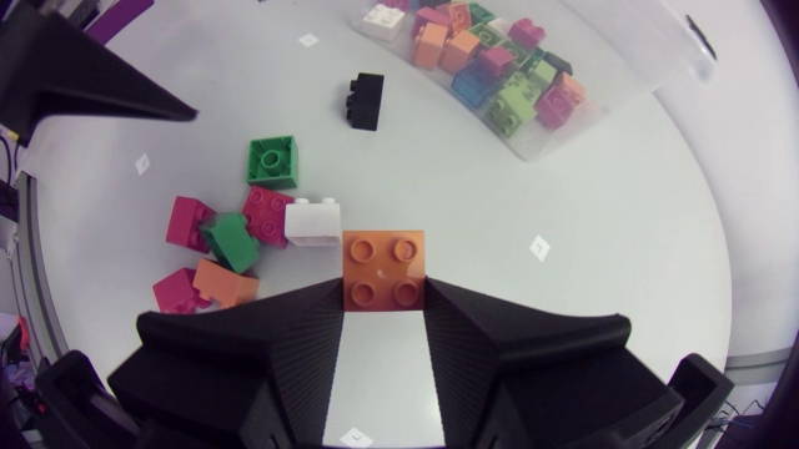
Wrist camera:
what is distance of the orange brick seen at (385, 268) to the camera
0.103 metres
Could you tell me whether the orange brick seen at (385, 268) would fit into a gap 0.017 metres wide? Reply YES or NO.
NO
